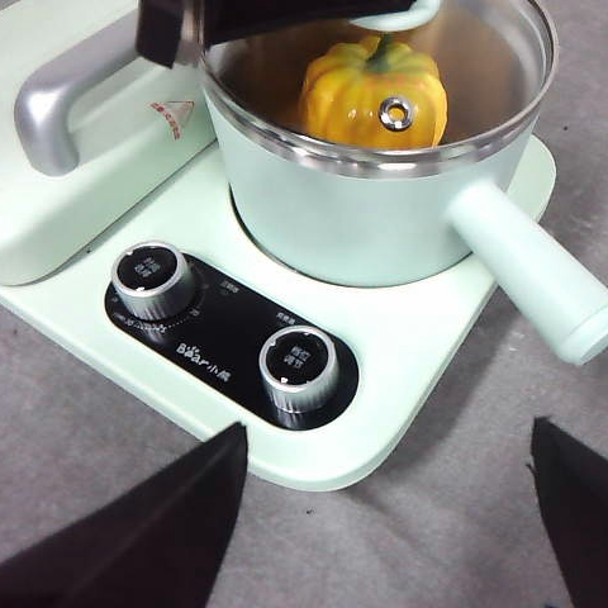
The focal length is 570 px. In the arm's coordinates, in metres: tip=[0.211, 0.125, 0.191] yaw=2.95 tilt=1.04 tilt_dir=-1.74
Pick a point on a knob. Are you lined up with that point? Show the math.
Knob: at (153, 281)
Going straight down, the gripper lands at: (395, 605)
Error right in the picture ≈ -0.110 m
Error up in the picture ≈ 0.115 m
Picture right, in the arm's axes = (cos(yaw), sin(yaw)) = (cos(2.95), sin(2.95)) = (-0.982, 0.190)
Picture up, in the arm's axes = (-sin(yaw), cos(yaw)) = (-0.190, -0.982)
Move = error right × picture right + error up × picture up = -0.110 × (-0.982, 0.190) + 0.115 × (-0.190, -0.982) = (0.086, -0.134) m
Goal = tip + move = (0.211, 0.125) + (0.086, -0.134) = (0.297, -0.009) m
Distance to move = √(0.086² + (-0.134)²) = 0.159 m
Lined up (within 0.02 m)? 0.159 ≥ 0.02, so no
